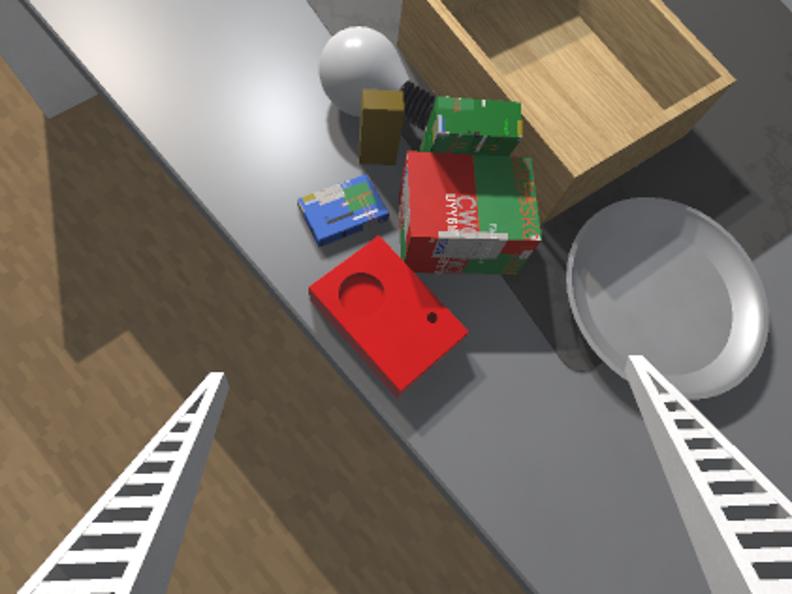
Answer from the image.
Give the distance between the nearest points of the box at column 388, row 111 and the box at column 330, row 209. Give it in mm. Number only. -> 14
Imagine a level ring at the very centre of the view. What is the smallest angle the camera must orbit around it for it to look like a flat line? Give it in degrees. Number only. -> 68
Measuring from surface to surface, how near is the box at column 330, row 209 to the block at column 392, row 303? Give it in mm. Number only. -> 18
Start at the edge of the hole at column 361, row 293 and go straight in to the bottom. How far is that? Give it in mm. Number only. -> 6
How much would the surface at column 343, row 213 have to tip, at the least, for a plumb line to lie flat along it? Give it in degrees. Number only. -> 90
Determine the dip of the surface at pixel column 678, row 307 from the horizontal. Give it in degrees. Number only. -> 0
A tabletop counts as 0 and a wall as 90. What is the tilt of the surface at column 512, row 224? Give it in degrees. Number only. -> 0
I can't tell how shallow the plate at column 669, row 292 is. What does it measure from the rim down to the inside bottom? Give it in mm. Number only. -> 13
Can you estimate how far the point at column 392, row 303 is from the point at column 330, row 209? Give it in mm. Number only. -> 84
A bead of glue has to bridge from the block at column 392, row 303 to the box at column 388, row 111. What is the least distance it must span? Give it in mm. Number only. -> 70
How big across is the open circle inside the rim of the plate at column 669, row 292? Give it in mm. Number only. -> 147
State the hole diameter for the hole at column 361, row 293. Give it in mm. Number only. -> 30
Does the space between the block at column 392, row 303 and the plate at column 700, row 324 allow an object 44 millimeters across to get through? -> Yes
